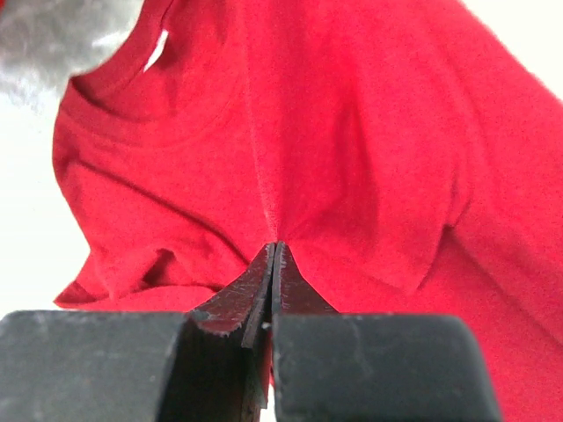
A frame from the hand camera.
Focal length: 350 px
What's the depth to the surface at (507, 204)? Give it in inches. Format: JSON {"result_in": 8.1}
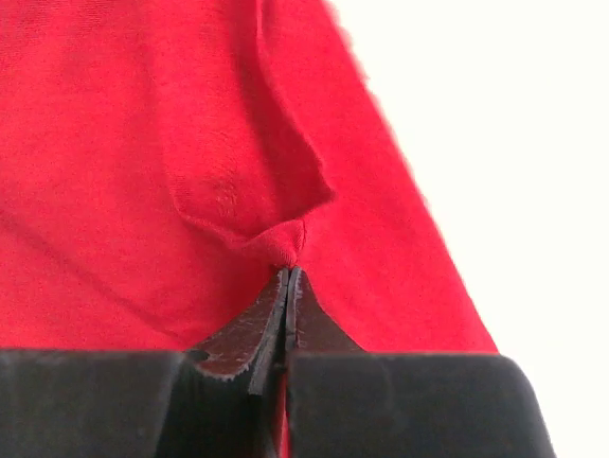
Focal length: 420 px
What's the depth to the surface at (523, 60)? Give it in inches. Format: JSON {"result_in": 10.7}
